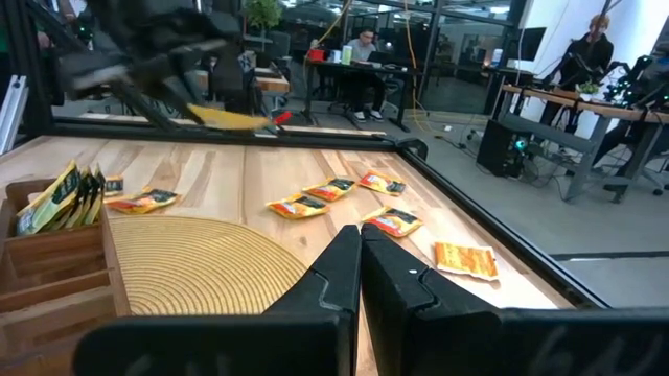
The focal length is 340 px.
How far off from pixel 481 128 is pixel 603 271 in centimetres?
298.8

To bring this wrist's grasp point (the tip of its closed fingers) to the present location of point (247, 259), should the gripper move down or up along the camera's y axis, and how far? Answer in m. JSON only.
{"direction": "down", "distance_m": 0.061}

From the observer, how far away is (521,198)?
2.939 meters

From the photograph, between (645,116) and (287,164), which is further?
(645,116)

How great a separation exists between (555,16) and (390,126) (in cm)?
212.6

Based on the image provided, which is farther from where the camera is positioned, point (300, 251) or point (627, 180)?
point (627, 180)

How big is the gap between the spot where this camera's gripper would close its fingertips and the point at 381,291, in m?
0.030

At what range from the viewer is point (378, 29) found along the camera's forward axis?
445.4 centimetres

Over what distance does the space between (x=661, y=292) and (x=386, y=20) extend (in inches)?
154.40

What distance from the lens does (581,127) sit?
3141 millimetres

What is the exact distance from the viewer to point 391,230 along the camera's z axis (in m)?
0.463

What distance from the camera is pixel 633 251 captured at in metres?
2.312

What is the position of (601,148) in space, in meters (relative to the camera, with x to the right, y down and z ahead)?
(2.422, -0.342, 3.021)

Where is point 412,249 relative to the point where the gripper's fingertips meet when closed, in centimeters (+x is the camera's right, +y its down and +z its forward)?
(9.2, 6.1, 32.4)

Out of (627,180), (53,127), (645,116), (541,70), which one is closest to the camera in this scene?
(53,127)

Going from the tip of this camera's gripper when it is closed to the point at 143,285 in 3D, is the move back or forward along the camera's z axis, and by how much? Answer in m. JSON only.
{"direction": "forward", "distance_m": 0.205}

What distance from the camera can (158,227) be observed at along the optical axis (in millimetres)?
406

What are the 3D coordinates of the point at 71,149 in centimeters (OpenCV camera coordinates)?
(-45.6, -6.5, 59.0)

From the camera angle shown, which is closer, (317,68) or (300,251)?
(300,251)

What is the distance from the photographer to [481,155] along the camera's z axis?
3.524 meters

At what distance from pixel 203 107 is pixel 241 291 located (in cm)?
19.8

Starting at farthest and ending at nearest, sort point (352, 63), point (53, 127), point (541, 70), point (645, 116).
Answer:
point (352, 63) → point (541, 70) → point (645, 116) → point (53, 127)

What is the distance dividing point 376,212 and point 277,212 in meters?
0.147

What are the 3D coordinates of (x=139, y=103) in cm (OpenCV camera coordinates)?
(-37.0, -16.0, 64.9)

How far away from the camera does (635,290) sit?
1875 millimetres

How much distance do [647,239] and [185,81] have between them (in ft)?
10.912

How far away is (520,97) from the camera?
351.5 centimetres
